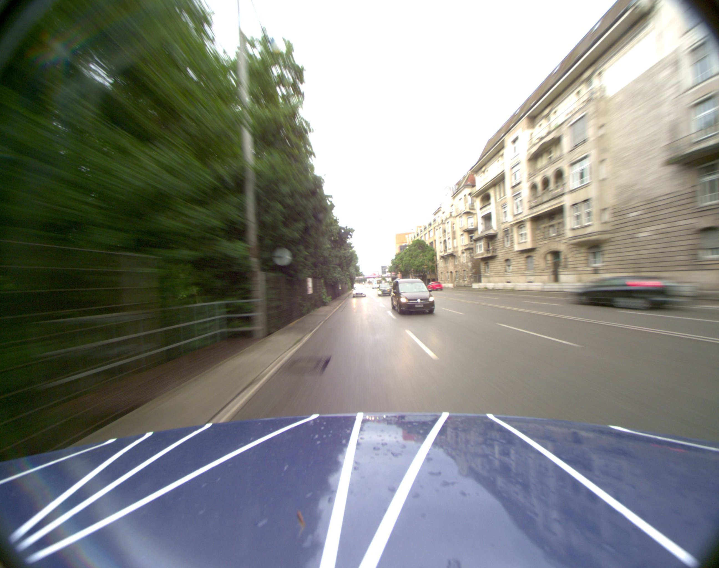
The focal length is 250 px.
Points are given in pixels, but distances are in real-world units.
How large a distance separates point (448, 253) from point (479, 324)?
46036mm

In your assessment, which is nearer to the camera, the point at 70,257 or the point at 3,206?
the point at 3,206

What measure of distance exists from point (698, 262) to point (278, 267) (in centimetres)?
2291

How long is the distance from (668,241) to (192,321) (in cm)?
2578

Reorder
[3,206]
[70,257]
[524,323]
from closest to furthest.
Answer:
[3,206] → [70,257] → [524,323]

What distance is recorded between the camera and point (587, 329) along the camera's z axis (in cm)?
769

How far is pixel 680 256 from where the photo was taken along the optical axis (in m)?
15.3

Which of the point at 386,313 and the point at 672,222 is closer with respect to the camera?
the point at 386,313

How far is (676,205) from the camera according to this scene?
15.3 metres

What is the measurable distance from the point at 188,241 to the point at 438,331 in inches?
289

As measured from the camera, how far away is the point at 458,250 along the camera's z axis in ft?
163

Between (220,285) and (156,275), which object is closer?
(156,275)

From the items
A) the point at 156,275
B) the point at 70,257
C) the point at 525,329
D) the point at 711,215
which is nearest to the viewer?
the point at 70,257

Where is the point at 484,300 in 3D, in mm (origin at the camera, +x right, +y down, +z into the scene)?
(9320, 1019, 19060)

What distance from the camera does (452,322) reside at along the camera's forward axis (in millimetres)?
10110

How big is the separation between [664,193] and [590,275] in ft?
24.3

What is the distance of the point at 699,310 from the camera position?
28.4ft

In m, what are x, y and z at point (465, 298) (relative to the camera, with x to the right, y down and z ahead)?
(8.86, 0.99, 21.45)

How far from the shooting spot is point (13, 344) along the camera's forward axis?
3225 millimetres

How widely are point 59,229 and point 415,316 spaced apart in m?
11.5

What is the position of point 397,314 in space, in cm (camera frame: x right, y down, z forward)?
(197, 146, 1341)

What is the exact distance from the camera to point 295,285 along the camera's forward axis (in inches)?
424

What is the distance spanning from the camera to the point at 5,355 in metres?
2.86
